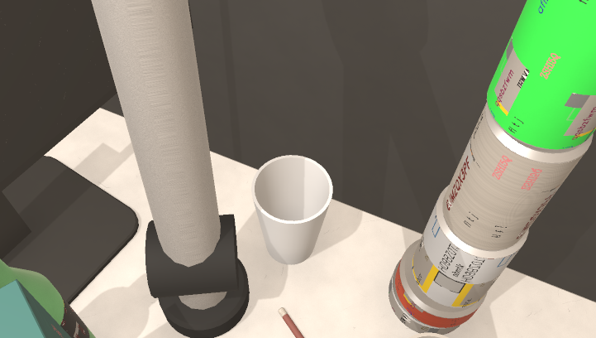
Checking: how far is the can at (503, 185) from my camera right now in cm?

About 35.7 cm

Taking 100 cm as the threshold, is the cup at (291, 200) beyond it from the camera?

No

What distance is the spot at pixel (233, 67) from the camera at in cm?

About 80.2 cm

